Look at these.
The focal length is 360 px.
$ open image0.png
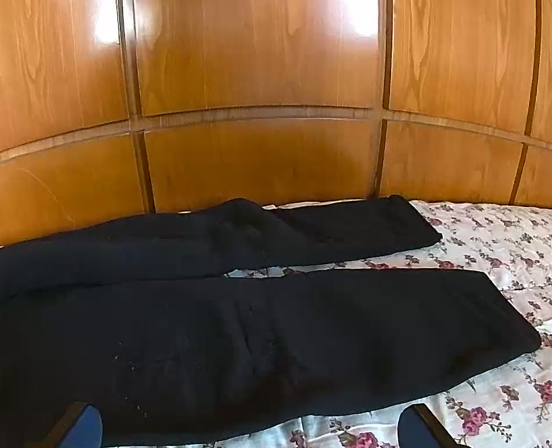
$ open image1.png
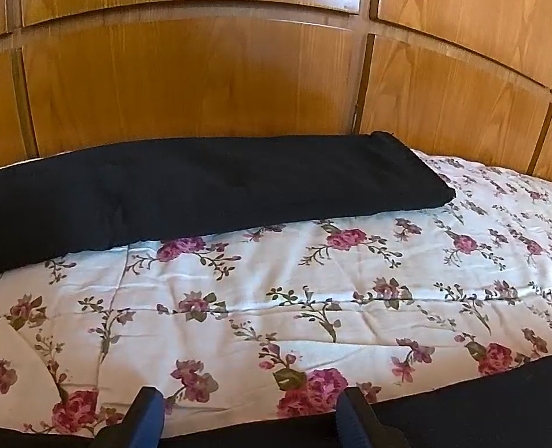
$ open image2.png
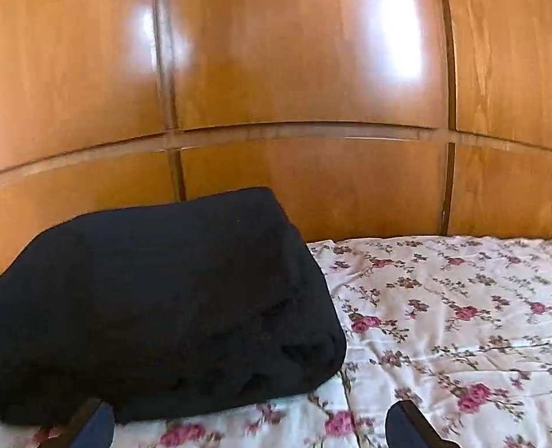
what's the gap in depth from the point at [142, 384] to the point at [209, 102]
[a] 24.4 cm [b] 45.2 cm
a
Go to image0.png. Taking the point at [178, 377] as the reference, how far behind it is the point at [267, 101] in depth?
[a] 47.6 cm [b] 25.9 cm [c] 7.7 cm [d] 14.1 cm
b
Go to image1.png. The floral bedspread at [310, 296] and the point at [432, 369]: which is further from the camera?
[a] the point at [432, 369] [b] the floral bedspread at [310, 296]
b
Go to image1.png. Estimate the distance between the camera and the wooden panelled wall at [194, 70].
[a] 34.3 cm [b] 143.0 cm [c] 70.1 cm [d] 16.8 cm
a
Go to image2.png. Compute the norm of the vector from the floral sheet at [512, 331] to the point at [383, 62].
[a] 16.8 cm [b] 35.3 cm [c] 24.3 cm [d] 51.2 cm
b
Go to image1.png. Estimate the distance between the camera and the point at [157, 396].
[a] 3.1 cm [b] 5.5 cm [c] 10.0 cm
c
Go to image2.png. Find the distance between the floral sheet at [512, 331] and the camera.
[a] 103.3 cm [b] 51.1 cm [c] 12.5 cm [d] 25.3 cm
d
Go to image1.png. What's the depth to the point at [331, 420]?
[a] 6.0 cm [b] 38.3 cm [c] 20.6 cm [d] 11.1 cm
d
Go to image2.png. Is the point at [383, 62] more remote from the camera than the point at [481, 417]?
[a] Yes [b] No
a
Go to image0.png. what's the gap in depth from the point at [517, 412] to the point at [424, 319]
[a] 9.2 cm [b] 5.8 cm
a
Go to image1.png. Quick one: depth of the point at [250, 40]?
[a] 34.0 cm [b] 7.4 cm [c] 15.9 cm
a
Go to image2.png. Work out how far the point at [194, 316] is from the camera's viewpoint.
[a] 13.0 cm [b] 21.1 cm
b
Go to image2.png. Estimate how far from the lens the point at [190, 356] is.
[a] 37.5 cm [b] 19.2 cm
b
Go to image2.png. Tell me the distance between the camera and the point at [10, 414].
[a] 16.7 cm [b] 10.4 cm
a
